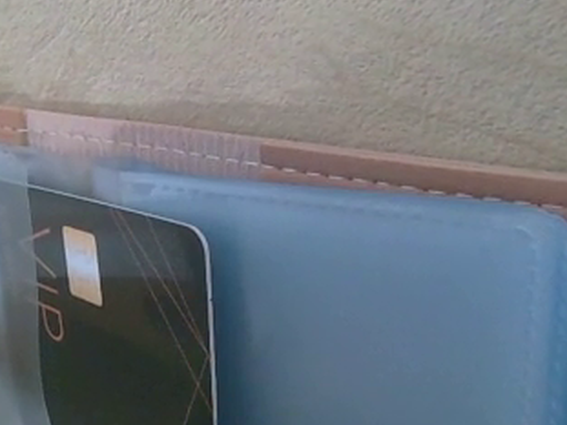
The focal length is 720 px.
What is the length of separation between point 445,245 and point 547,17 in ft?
0.089

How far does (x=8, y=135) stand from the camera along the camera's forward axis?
0.117 meters

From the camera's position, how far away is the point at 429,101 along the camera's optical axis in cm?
8.6

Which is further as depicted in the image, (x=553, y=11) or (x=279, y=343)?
(x=279, y=343)

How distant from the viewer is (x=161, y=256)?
0.101 m

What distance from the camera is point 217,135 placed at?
9.9cm

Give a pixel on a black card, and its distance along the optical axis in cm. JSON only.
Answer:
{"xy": [112, 336], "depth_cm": 11.0}

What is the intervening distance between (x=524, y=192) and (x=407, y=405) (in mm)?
31

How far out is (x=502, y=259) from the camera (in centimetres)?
8.4

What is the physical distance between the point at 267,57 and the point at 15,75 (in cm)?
4.6

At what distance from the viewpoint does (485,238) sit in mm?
84

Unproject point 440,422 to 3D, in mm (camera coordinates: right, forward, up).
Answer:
(20, 92, -26)

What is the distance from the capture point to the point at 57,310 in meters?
0.116

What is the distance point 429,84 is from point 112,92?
1.85 inches

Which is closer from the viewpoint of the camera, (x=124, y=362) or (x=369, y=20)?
(x=369, y=20)

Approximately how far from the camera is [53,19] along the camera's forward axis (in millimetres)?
107

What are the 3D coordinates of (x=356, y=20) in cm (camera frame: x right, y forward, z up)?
(0.9, 8.7, 2.3)
